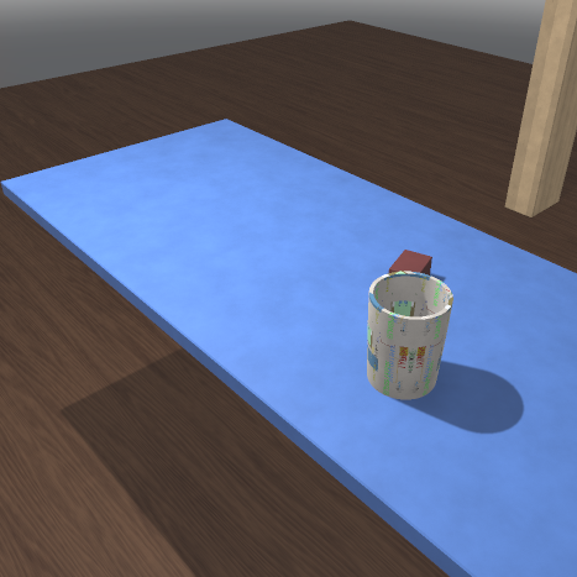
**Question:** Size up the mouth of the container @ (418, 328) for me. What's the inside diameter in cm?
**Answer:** About 8.8 cm.

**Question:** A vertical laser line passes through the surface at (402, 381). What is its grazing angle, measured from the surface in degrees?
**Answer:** About 3°.

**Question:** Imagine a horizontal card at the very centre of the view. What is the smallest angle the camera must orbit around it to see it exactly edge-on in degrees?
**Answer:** About 35°.

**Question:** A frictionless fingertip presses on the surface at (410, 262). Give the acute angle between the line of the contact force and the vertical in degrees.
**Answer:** About 0°.

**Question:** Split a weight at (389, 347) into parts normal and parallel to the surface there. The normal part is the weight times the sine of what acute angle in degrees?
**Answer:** About 2°.

